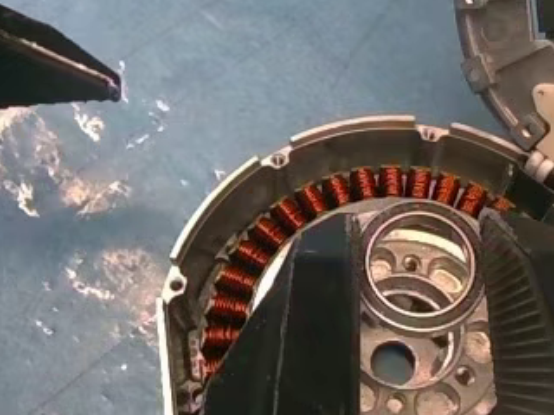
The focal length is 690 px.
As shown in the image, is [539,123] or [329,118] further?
[329,118]

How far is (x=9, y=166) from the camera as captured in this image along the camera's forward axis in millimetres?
197

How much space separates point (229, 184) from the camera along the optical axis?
147 mm

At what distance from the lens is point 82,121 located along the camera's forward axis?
7.88 inches

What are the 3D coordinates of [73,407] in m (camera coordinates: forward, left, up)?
(0.171, 0.048, -0.047)

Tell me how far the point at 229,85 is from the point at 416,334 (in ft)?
0.31

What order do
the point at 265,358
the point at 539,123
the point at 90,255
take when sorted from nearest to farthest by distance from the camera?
the point at 265,358 < the point at 539,123 < the point at 90,255

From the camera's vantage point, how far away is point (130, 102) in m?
0.20

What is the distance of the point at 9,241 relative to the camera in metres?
0.19

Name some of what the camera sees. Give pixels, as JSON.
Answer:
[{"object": "motor housing", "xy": [315, 213]}]

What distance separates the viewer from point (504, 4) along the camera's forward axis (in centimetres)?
13.8

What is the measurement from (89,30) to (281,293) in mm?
160

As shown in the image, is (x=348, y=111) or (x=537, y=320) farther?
(x=348, y=111)

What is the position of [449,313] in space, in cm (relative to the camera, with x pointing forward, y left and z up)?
(14.5, -3.7, -2.3)

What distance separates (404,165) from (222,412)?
0.09 m

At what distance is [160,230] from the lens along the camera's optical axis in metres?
0.18

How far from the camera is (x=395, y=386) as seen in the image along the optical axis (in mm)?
146
